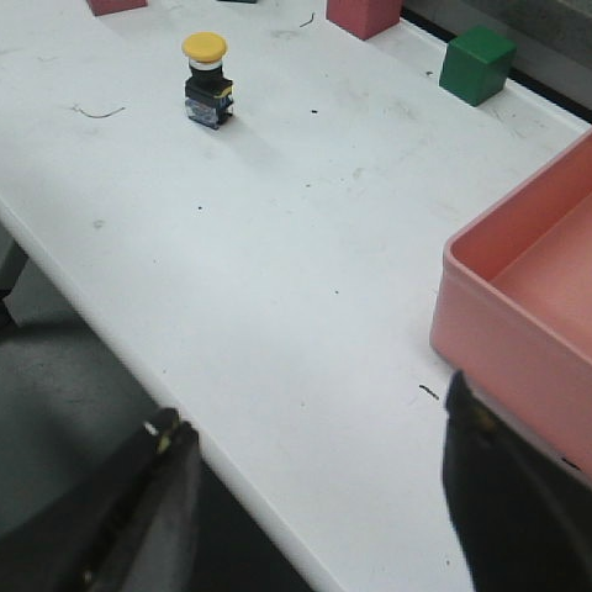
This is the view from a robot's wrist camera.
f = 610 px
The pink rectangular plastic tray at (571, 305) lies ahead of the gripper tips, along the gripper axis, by 32.6 centimetres.
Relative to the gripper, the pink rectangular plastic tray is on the right.
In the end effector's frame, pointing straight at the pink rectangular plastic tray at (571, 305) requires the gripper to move down.
